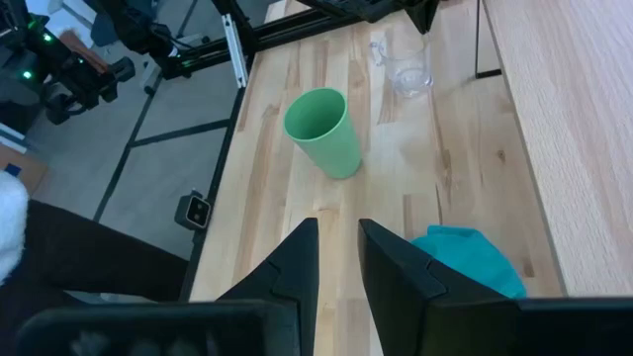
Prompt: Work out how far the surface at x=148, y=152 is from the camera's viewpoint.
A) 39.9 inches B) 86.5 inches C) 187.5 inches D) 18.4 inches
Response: B

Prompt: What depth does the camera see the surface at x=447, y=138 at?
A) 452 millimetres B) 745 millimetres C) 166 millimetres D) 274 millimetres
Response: A

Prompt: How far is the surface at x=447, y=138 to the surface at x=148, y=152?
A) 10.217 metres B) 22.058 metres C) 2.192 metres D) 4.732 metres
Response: C

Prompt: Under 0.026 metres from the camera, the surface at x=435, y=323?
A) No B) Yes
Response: A

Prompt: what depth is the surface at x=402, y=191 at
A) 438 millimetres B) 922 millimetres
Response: A

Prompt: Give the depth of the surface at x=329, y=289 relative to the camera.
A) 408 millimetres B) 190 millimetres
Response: A

